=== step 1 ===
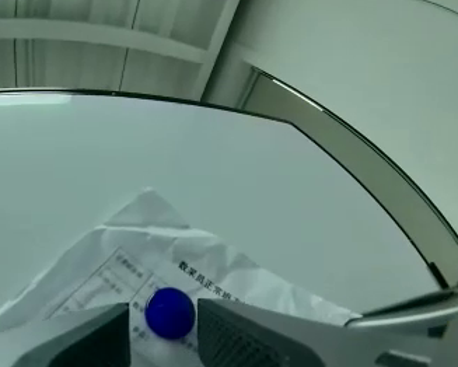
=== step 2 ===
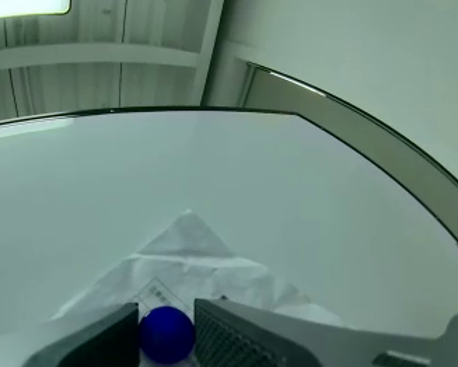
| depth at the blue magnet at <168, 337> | 8 centimeters |
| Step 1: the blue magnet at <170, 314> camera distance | 10 centimeters |
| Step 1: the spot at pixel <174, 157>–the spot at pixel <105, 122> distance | 10 centimeters |
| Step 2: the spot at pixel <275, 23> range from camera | 127 centimeters |
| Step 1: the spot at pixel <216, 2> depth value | 133 centimeters |
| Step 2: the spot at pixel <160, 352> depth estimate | 8 centimeters |
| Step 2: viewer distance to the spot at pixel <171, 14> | 130 centimeters |
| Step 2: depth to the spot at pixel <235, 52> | 153 centimeters |
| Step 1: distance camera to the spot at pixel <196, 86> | 166 centimeters |
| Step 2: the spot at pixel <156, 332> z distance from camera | 8 centimeters |
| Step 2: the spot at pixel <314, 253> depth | 19 centimeters |
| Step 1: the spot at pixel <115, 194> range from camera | 15 centimeters |
